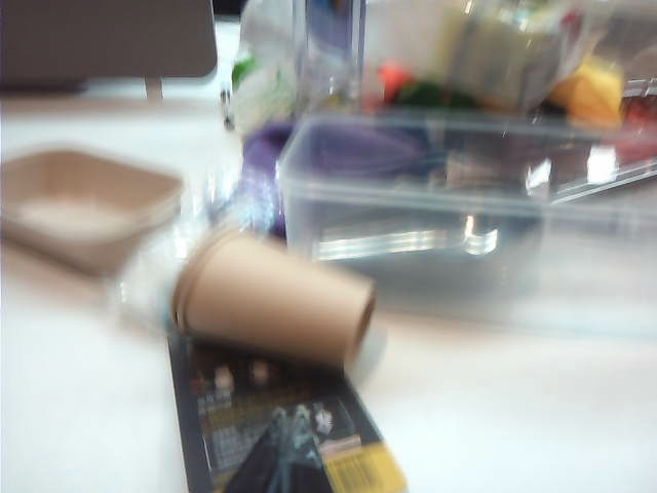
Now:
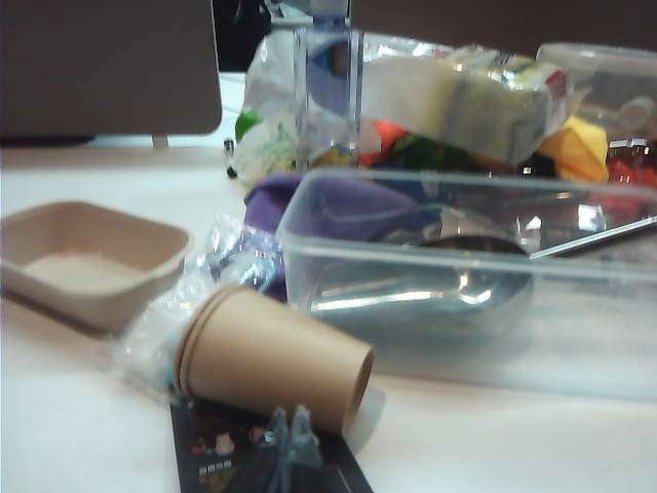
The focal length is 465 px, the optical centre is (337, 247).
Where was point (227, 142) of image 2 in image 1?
[225, 93]
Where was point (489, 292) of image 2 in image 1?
[496, 236]
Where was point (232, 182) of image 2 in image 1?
[230, 134]
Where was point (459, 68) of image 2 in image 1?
[467, 10]
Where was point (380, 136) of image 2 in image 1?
[383, 84]
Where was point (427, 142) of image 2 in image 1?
[433, 90]
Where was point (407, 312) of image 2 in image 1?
[409, 255]
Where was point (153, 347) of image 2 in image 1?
[150, 288]
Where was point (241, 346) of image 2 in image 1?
[240, 284]
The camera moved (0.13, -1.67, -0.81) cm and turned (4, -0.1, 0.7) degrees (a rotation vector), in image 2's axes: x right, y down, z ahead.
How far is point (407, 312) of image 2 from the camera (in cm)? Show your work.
Match in image 1: (409, 255)
Lens distortion: small
Without the rotation = (409, 255) rotated by (-4, 0.1, -0.7) degrees = (410, 287)
Parallax in y = 287 - 312 = -25 px
Pixels from centre = 287 - 247 = 40 px
Depth = (focal length × move down - pixels from centre × move ahead) / parallax = (465 × (-1.67) - 40 × (-0.81)) / (-25) = (-776.55 - (-32.4)) / (-25) = -744.15 / (-25) = 29.8 cm
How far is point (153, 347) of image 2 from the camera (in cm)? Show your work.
Match in image 1: (150, 288)
Lens distortion: small
Without the rotation = (150, 288) rotated by (-4, 0.1, -0.7) degrees = (150, 323)
Parallax in y = 323 - 347 = -24 px
Pixels from centre = 323 - 247 = 76 px
Depth = (focal length × move down - pixels from centre × move ahead) / parallax = (465 × (-1.67) - 76 × (-0.81)) / (-24) = (-776.55 - (-61.56)) / (-24) = -714.99 / (-24) = 29.8 cm
